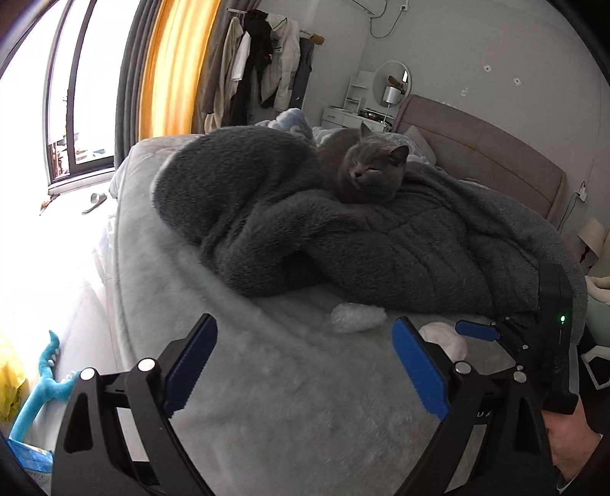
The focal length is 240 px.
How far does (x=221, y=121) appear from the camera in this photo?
1.346 meters

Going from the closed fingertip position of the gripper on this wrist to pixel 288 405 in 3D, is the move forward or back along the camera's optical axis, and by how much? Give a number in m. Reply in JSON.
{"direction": "forward", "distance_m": 0.036}

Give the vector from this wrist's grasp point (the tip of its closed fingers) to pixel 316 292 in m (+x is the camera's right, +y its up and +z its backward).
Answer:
(0.017, -0.016, -0.171)

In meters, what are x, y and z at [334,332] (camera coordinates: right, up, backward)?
(0.035, -0.088, -0.250)

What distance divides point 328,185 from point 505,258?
351 mm

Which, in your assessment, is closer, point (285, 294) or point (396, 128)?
point (285, 294)

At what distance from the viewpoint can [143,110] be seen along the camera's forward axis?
1.077 meters

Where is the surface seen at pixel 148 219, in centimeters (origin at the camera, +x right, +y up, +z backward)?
(-26.6, 5.8, -33.5)

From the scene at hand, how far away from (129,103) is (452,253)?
1.810 m

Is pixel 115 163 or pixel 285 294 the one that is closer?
pixel 285 294

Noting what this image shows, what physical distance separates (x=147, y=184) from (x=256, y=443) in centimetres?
52.2

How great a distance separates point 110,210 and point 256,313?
1.332 meters

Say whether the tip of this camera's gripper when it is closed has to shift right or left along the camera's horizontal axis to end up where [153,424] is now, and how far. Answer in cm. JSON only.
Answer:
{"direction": "left", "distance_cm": 4.1}

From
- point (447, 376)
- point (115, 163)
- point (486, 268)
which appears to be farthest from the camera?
point (115, 163)

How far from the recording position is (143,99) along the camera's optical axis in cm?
102.6

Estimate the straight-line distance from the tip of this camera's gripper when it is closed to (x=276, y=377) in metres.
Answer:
0.097

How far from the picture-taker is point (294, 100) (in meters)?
1.608

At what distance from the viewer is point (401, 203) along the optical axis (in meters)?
0.391

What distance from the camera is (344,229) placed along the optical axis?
0.801ft

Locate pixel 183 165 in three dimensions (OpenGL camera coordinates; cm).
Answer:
(-13.4, 9.8, -22.5)

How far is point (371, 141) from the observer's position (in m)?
0.353

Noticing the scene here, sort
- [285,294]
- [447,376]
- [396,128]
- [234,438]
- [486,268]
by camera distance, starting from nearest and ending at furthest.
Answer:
[447,376] < [234,438] < [285,294] < [486,268] < [396,128]

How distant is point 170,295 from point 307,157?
9.93 inches

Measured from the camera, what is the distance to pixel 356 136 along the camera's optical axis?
42.7 cm

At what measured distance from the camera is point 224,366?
0.602 feet

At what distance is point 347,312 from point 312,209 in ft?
0.368

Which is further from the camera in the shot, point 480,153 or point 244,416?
point 480,153
